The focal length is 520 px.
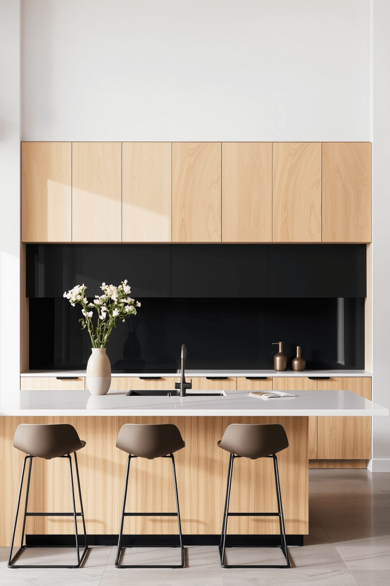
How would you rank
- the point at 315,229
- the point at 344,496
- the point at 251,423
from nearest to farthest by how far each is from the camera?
the point at 251,423
the point at 344,496
the point at 315,229

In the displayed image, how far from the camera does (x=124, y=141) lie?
4.88 meters

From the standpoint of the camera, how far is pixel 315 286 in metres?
4.92

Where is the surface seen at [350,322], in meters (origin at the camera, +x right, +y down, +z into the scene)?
(1.57, 0.30, 5.28)

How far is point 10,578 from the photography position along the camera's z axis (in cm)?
279

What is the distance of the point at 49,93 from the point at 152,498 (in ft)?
12.4

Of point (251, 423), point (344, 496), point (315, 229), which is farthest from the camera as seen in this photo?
point (315, 229)

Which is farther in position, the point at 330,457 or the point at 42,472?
the point at 330,457

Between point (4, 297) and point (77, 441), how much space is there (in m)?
2.35

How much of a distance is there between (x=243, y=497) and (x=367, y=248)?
2755 mm

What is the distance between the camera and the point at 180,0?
4.94 metres

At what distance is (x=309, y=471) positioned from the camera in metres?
4.72

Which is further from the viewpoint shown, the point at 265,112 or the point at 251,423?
the point at 265,112

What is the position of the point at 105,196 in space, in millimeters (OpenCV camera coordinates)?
(-833, -892, 4848)

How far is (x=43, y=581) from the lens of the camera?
2.77 meters

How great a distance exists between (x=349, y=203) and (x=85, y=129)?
2.55m

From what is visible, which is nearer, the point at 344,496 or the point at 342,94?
the point at 344,496

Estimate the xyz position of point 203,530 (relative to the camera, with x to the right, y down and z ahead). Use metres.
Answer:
(0.05, 1.43, 3.17)

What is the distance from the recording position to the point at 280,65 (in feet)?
16.2

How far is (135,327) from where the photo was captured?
212 inches

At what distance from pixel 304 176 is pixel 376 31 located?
151cm

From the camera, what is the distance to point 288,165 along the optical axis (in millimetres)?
4852

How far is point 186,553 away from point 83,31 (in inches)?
179
